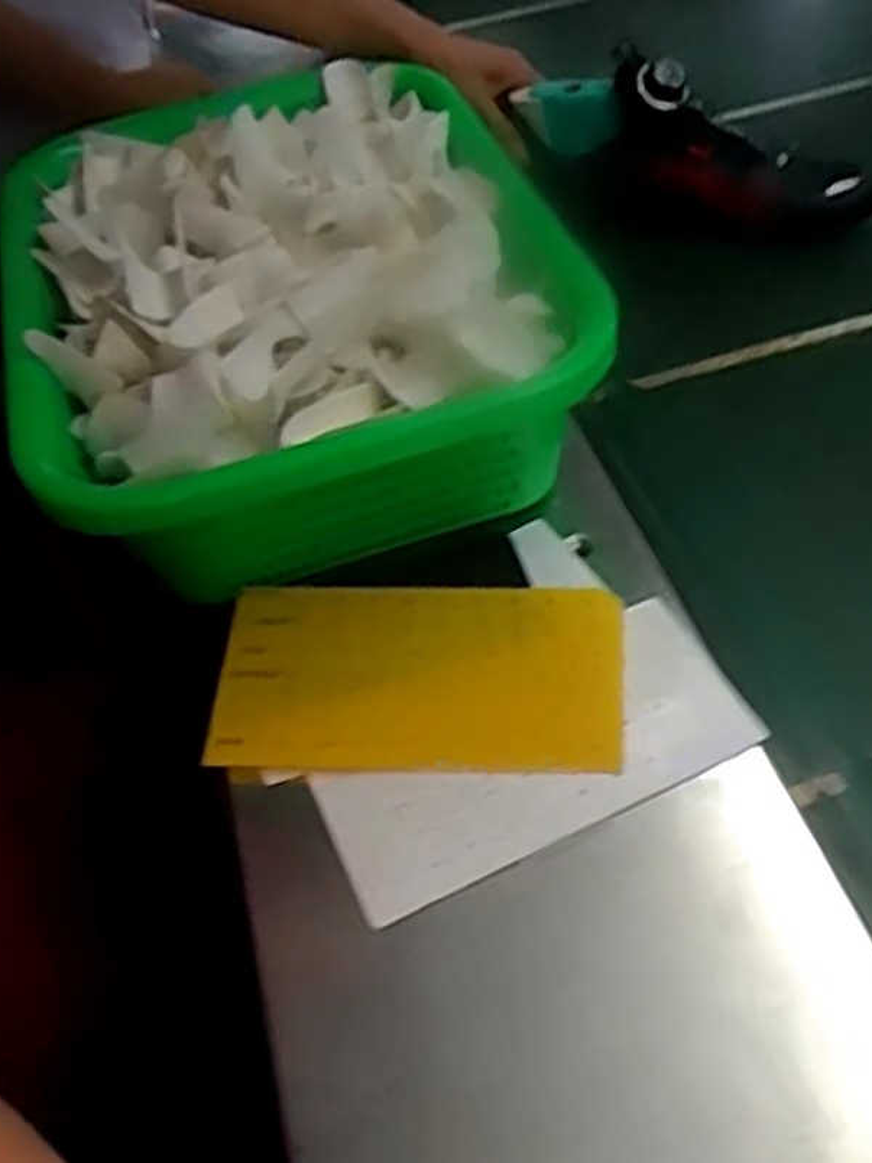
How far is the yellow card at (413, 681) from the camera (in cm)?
52.8
